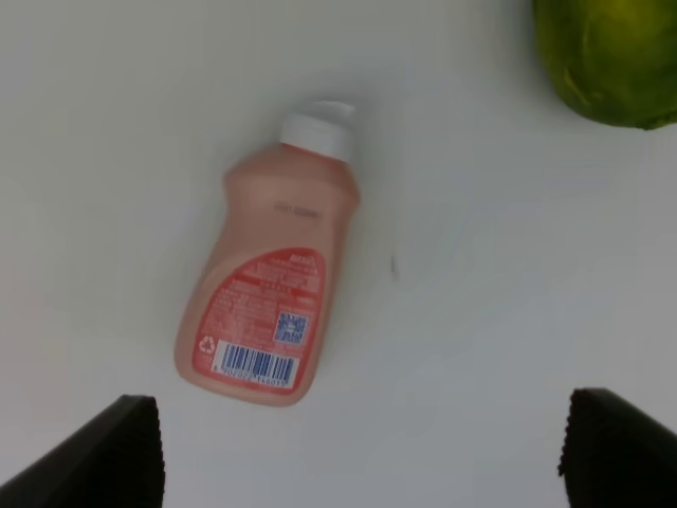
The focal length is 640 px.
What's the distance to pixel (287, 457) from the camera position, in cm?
26.5 centimeters.

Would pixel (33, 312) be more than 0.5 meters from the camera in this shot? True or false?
False.

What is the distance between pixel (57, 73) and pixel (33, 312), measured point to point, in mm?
93 millimeters.

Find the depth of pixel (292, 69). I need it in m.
0.246 meters.

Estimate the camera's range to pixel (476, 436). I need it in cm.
26.5 centimeters.

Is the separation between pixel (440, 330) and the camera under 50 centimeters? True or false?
True.

